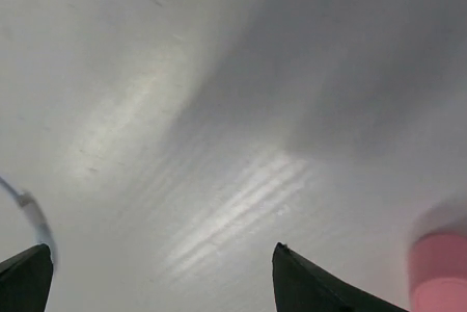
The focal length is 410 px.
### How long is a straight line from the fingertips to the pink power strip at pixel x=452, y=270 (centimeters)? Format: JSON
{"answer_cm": 11.8}

